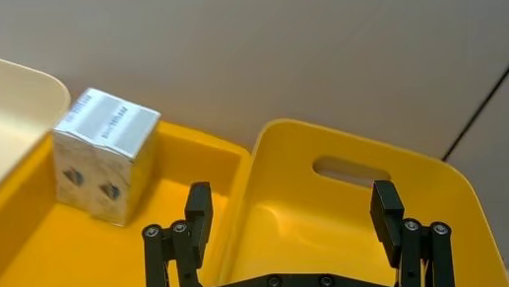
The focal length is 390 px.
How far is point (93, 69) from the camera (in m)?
0.378
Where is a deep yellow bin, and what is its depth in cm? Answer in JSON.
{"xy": [48, 278], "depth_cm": 31.5}
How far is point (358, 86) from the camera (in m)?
0.335
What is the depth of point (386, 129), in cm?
35.8
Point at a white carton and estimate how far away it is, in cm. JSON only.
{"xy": [103, 140], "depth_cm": 30.8}
